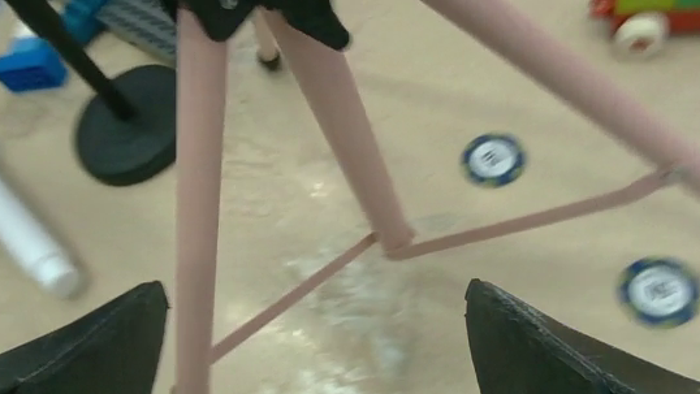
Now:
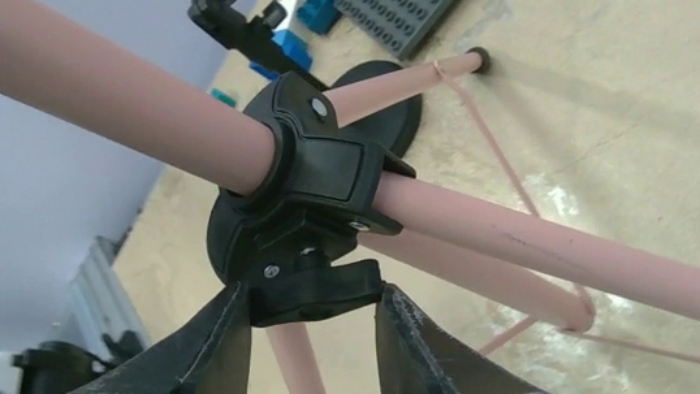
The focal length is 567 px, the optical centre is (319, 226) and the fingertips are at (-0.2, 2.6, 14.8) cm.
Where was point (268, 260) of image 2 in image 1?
out of view
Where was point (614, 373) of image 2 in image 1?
[415, 305]
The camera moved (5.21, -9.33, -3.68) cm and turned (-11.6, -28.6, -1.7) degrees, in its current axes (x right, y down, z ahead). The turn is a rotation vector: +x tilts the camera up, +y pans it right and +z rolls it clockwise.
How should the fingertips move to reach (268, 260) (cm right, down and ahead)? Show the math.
In image 1: out of view, so can't triangulate
Depth by eye ≈ 14.4 cm
Right of the camera = (x - centre x) * depth / focal length = (268 - 319) * 14.4 / 567 = -1.3 cm
Down from the camera = (y - centre y) * depth / focal length = (260 - 226) * 14.4 / 567 = 0.9 cm
From the fingertips = (right, down, depth) - fingertips = (-1.3, 0.9, 14.4) - (-0.2, 2.6, 14.8) = (-1.1, -1.7, -0.4) cm
Would closing now pinch that exact spot? maybe
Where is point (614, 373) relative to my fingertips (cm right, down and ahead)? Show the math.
In image 1: (415, 305)
Lens distortion: small
Without the rotation = (415, 305) rotated by (11.6, 28.6, 1.7) degrees = (762, 201)
Shift in y = 201 - 373 = -172 px
Pixels from centre = 201 - 226 = -25 px
Depth = (focal length * move down - pixels from centre * move ahead) / shift = (567 * (-9.33) - (-25) * (-3.68)) / (-172) = (-5290.11 - 92) / (-172) = -5382.11 / (-172) = 31.3 cm
Right of the camera ≈ 16.5 cm
Down from the camera ≈ 8.2 cm
From the fingertips = (right, down, depth) - fingertips = (16.5, 8.2, 31.3) - (-0.2, 2.6, 14.8) = (16.7, 5.6, 16.5) cm
Would closing now pinch that exact spot? no
